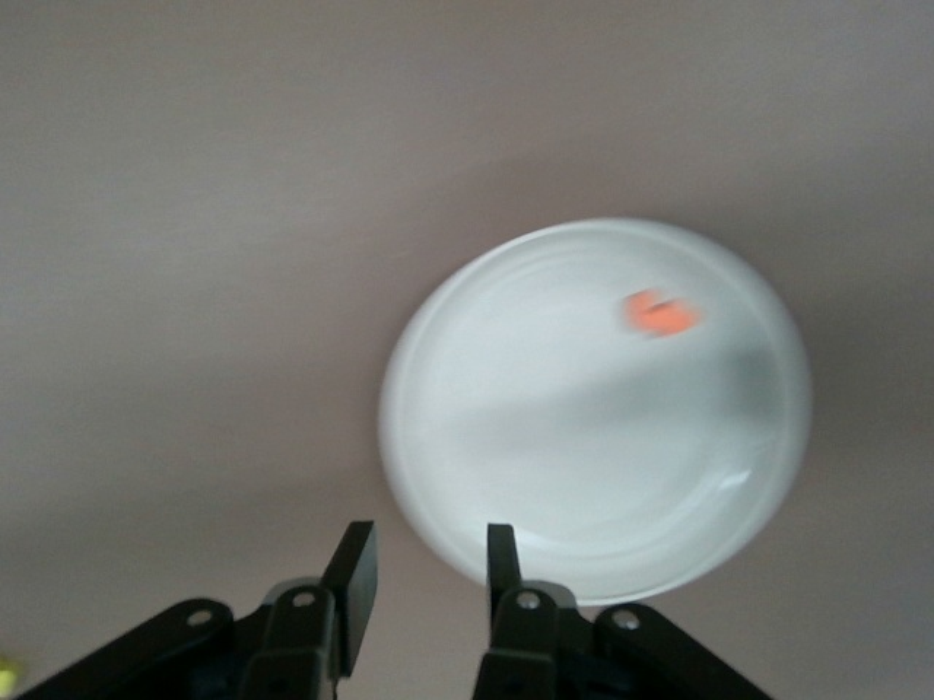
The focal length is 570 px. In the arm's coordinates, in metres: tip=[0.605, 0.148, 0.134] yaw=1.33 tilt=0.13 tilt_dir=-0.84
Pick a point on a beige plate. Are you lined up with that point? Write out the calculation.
Beige plate: pixel (584, 438)
Going straight down, the gripper lands at: (464, 412)
Gap right in the picture ≈ 0.062 m
Gap up in the picture ≈ -0.016 m
Picture right, in the arm's axes = (cos(yaw), sin(yaw)) = (cos(1.33), sin(1.33)) = (0.238, 0.971)
Picture up, in the arm's axes = (-sin(yaw), cos(yaw)) = (-0.971, 0.238)
Move = gap right * picture right + gap up * picture up = 0.062 * (0.238, 0.971) + (-0.016) * (-0.971, 0.238) = (0.030, 0.056) m
Target = tip + move = (0.605, 0.148) + (0.030, 0.056) = (0.635, 0.204) m
Distance to move = sqrt(0.030^2 + 0.056^2) = 0.064 m
Lined up (within 0.02 m)? 0.064 >= 0.02, so no
